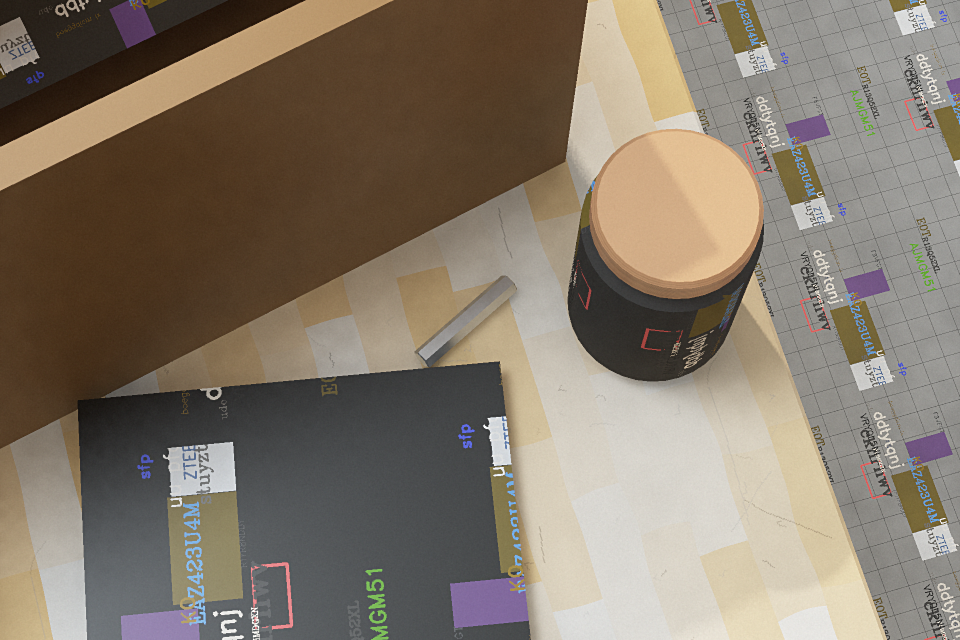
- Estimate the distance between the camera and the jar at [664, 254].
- About 759 millimetres.
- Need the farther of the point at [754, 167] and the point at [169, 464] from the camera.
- The point at [754, 167].
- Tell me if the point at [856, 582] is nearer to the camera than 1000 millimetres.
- Yes.
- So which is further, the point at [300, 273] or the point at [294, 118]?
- The point at [300, 273].
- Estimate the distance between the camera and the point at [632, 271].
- About 758 millimetres.
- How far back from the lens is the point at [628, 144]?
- About 774 millimetres.
